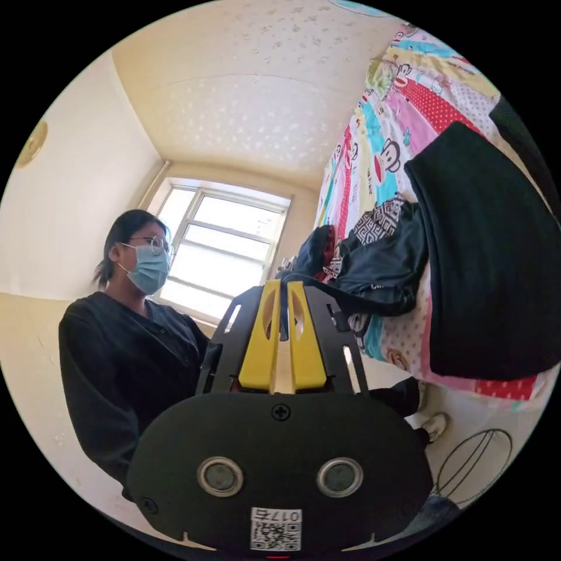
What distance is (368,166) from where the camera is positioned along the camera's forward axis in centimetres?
48.0

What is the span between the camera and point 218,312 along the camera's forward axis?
1680 millimetres

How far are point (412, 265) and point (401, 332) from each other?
11.8 cm

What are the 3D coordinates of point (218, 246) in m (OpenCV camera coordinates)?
(-0.728, -0.466, 1.765)

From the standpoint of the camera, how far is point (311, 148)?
1.138 metres

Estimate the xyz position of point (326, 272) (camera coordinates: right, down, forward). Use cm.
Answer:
(19.0, -6.4, 68.3)

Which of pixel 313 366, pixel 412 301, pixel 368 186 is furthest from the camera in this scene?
pixel 368 186

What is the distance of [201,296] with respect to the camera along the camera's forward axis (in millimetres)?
1681

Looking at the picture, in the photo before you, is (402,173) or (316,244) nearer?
(402,173)

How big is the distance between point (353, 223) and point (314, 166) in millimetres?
1243

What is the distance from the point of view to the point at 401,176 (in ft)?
0.968

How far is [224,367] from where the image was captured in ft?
0.208

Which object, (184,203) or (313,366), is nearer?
(313,366)

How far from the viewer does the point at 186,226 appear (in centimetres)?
173.6

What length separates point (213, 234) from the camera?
1771mm

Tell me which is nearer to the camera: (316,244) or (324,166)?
(316,244)

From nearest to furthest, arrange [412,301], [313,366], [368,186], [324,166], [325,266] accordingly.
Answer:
1. [313,366]
2. [412,301]
3. [368,186]
4. [325,266]
5. [324,166]

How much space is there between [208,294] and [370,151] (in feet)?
5.887

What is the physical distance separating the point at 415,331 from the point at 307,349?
232 millimetres

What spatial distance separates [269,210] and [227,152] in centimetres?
85.2

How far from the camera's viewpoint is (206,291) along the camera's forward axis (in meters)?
1.681

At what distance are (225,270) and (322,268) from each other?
1.316 meters

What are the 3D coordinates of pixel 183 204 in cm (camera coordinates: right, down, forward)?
(-130.7, -109.5, 178.3)
